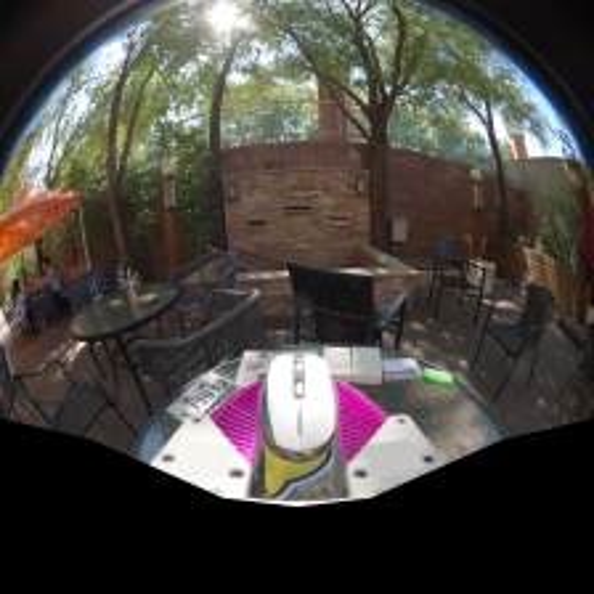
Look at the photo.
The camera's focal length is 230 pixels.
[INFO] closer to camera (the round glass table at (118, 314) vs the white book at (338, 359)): The white book.
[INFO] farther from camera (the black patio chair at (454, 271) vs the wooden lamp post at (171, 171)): The black patio chair.
